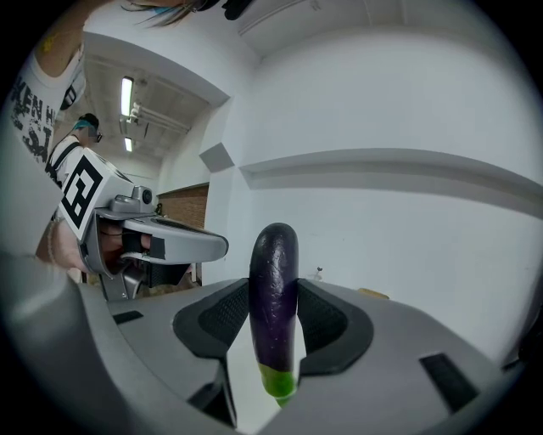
What's the depth to the eggplant? 9.8 cm
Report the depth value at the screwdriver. not in view
